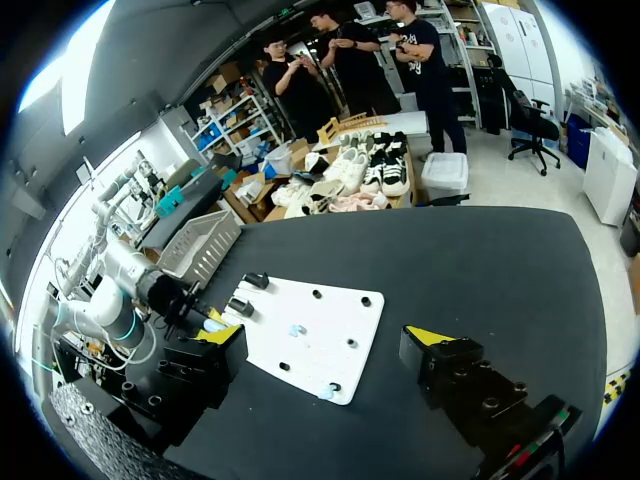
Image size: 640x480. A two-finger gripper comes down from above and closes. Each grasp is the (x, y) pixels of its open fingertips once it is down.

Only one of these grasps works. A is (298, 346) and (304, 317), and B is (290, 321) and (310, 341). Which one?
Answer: A

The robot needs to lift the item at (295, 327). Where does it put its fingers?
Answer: [[298, 347], [302, 315]]

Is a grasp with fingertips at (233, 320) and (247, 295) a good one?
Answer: Yes

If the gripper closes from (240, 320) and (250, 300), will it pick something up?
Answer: Yes

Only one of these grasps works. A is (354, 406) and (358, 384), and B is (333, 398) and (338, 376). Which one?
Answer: B

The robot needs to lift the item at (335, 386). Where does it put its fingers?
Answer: [[334, 399], [336, 375]]

